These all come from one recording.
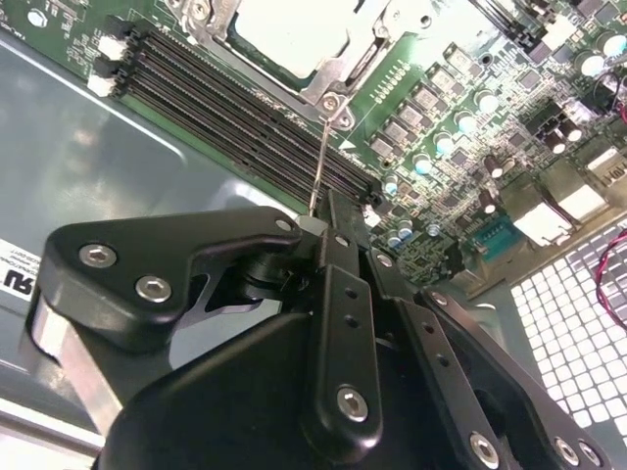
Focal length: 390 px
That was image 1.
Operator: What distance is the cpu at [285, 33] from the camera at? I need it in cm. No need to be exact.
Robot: 17 cm.
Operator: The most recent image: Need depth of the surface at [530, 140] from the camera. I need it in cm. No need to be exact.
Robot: 19 cm.
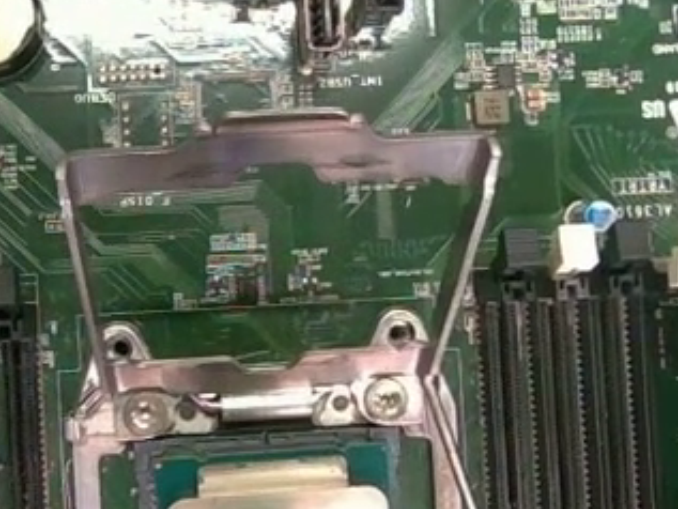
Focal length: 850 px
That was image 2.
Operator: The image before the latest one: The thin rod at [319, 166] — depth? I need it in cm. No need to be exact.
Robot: 21 cm.
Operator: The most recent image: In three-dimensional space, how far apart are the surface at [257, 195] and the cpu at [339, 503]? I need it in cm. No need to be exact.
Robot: 6 cm.
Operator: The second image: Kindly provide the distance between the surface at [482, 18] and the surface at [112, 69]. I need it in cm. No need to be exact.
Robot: 8 cm.
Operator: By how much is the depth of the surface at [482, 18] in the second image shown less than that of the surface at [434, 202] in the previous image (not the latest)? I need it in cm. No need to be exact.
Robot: 4 cm.
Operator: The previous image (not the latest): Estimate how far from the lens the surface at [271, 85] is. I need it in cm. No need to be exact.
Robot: 19 cm.
